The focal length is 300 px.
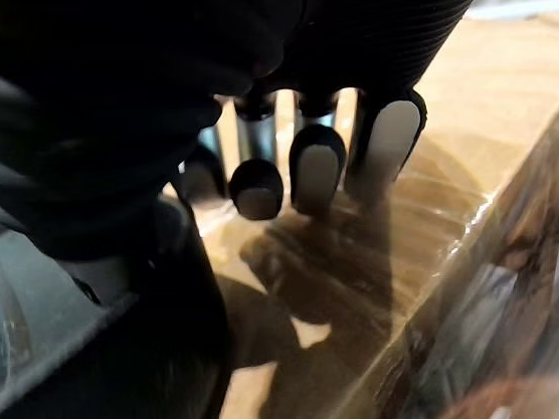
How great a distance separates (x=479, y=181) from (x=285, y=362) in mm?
123

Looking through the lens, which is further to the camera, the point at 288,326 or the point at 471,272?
the point at 471,272

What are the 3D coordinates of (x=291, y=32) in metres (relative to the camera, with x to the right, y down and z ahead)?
(0.003, -0.040, 0.068)

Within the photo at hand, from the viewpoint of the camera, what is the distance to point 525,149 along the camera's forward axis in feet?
0.514

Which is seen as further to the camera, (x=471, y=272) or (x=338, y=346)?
(x=471, y=272)

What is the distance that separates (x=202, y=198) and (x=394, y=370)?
0.285 feet

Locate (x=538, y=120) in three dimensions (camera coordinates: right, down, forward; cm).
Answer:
(14.3, -4.9, 17.3)

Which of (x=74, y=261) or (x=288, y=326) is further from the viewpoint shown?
(x=288, y=326)

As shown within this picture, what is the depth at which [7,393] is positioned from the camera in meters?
0.065

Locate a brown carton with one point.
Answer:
(456, 96)

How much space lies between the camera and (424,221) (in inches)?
4.85

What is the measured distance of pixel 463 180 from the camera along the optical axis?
0.151m

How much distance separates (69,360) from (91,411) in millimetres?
13

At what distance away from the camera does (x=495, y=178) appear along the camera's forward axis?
5.92 inches

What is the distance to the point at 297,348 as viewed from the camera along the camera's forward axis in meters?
0.102

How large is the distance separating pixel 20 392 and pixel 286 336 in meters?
0.072

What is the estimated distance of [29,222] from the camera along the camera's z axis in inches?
2.32

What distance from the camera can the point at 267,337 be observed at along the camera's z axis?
106 millimetres
